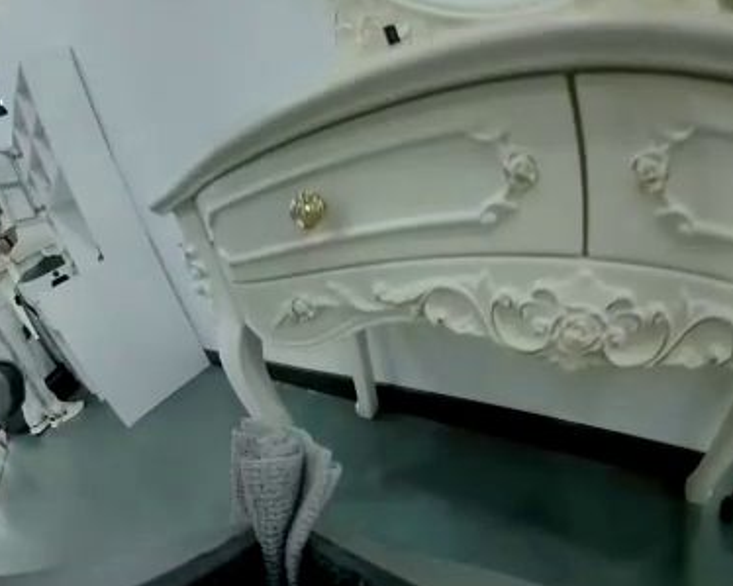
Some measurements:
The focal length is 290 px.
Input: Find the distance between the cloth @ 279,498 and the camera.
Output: 7.6 centimeters
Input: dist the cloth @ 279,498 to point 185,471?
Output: 105.0 centimeters
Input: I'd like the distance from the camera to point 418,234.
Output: 24.6 centimeters
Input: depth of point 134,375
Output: 107.2 centimeters
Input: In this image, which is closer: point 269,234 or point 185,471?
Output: point 269,234
